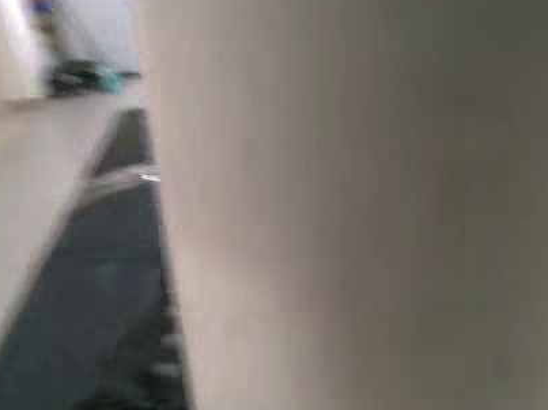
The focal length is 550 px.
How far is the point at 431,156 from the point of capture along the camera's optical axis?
4.1 centimetres

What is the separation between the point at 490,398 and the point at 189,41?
41mm

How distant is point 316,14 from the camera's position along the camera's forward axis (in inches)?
1.54

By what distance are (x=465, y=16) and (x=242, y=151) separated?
0.020m

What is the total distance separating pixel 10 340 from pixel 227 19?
15.23 inches

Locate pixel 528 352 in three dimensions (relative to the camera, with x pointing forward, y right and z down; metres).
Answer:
(0.047, 0.022, 0.013)

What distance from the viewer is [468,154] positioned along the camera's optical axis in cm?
4.1

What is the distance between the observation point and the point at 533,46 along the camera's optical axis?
0.125ft

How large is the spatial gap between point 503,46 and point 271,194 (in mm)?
21

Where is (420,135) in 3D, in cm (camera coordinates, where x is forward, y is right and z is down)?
(4.1, 1.1, -0.5)

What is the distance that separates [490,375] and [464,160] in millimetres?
21

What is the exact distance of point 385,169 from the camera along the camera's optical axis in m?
0.042

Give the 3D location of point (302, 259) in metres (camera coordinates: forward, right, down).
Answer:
(0.047, 0.002, 0.005)

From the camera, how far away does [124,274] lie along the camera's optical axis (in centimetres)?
41.9

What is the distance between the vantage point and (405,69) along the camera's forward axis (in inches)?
1.55

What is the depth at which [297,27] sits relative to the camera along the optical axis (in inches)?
1.57

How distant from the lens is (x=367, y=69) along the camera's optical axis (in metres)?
0.040
